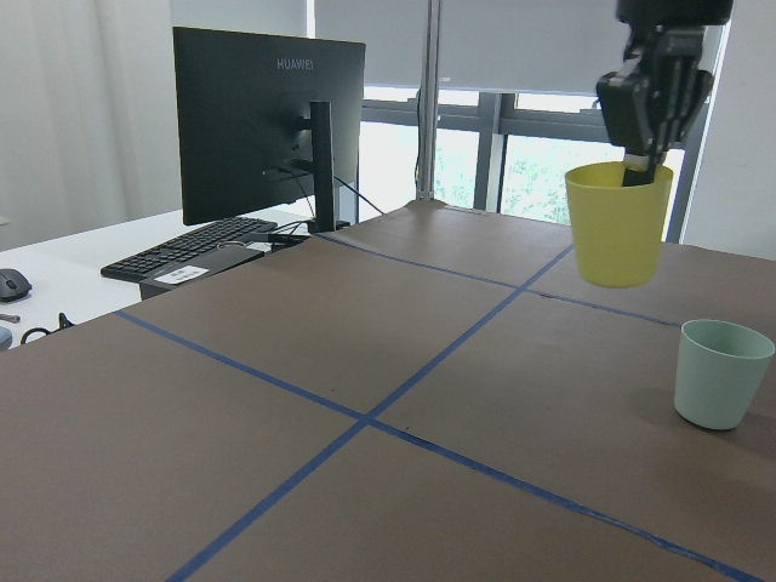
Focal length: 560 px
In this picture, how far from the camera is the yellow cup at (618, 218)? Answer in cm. 43.8 cm.
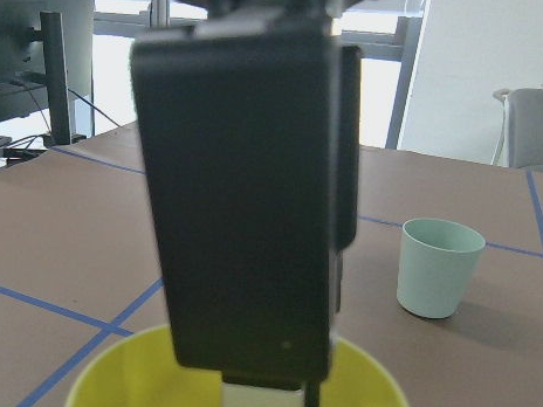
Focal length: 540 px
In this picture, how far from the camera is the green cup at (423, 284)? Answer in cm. 53.2 cm.
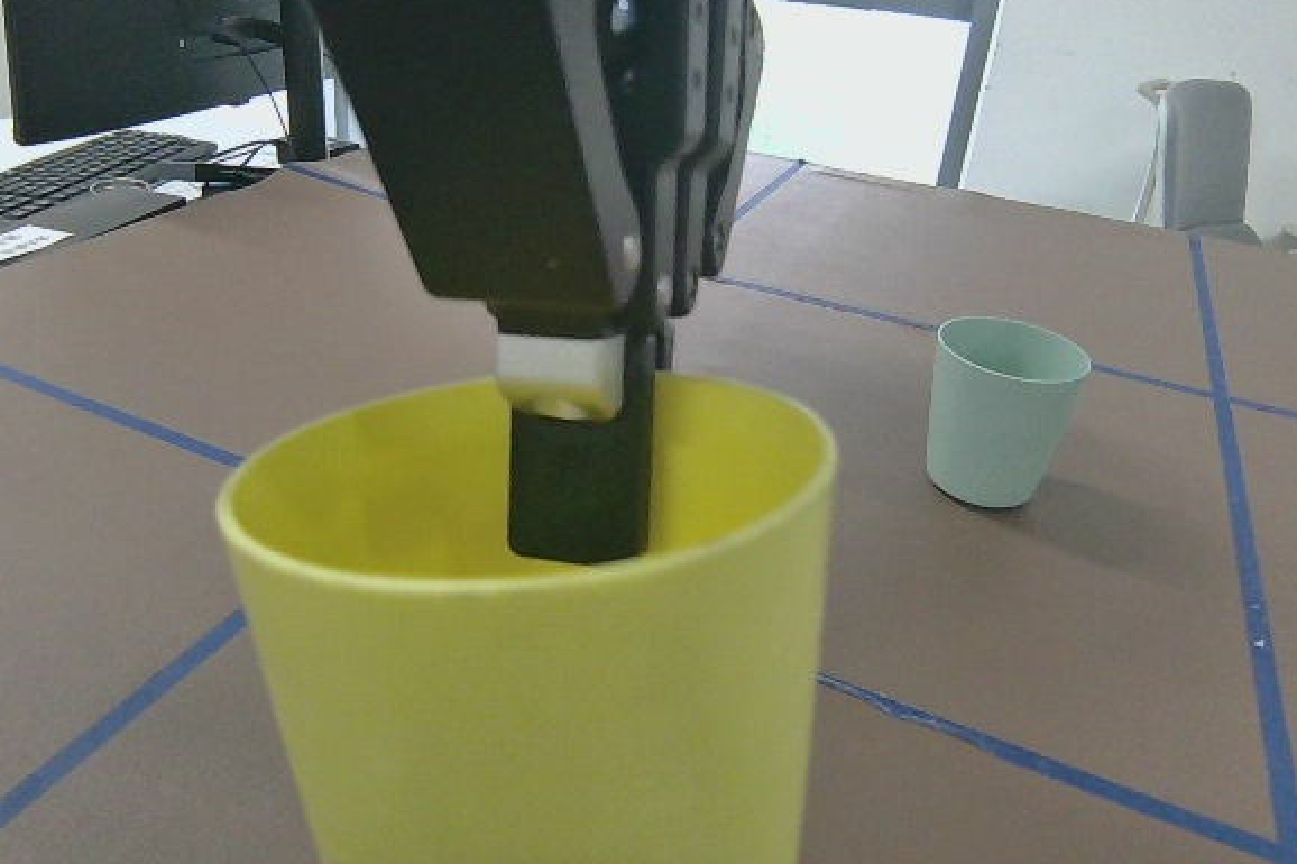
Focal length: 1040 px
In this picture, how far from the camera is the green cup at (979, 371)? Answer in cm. 51.8 cm.
